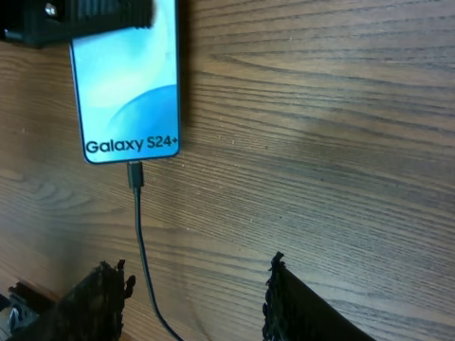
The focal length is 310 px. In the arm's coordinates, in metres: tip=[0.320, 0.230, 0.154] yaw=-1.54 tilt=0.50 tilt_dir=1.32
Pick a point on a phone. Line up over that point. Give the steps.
Phone: pixel (126, 62)
Where the gripper would land: (300, 160)
Offset right in the image ≈ -0.117 m
Offset up in the image ≈ 0.070 m
Image right, in the arm's axes = (cos(yaw), sin(yaw)) = (cos(-1.54), sin(-1.54)) = (0.031, -1.000)
Image up, in the arm's axes = (-sin(yaw), cos(yaw)) = (1.000, 0.031)
Move = offset right · image right + offset up · image up = -0.117 · (0.031, -1.000) + 0.070 · (1.000, 0.031) = (0.066, 0.119) m
Target = tip + move = (0.320, 0.230) + (0.066, 0.119) = (0.386, 0.349) m
Length of the move = √(0.066² + 0.119²) = 0.136 m
Lined up to begin with (within 0.02 m)? 0.136 ≥ 0.02, so no
